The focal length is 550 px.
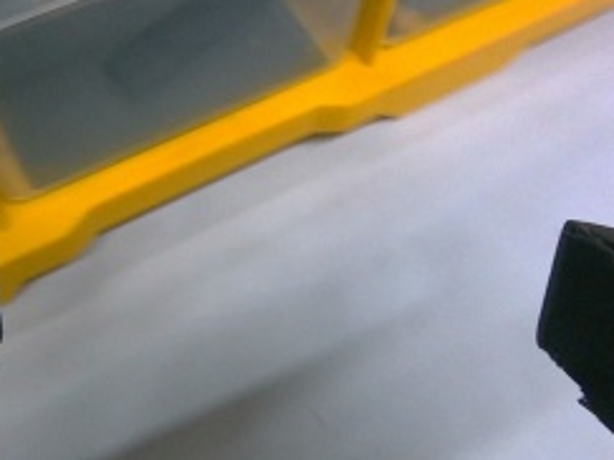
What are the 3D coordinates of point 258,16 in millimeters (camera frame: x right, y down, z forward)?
(-12, -52, 133)

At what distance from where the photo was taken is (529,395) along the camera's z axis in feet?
0.54

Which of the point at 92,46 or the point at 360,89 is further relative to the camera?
the point at 360,89

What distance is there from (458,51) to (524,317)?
85mm

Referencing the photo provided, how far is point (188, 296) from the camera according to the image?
16.1 centimetres

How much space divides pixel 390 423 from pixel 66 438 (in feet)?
0.29

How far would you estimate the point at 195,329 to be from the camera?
157 millimetres

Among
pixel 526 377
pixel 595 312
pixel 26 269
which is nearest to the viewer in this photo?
pixel 595 312

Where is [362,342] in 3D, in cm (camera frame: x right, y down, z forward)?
(1.5, 3.2, 16.3)

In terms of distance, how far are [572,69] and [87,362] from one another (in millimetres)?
198

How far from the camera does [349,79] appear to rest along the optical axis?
0.572 ft

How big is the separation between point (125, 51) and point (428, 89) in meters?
0.11

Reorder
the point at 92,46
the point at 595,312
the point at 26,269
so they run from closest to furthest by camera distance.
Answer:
the point at 595,312
the point at 92,46
the point at 26,269

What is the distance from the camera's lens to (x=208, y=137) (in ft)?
0.52

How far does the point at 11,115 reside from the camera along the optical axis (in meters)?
0.11

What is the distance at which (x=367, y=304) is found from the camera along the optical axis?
168 mm

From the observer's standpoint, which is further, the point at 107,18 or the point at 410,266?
the point at 410,266

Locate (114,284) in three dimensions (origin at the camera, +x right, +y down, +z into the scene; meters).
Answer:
(-0.058, 0.017, 0.160)

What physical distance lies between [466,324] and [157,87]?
11.0 cm

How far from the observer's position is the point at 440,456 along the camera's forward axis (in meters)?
0.15

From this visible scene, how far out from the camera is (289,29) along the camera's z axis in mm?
145

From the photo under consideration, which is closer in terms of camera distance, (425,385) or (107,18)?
(107,18)

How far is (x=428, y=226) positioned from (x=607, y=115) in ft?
0.27
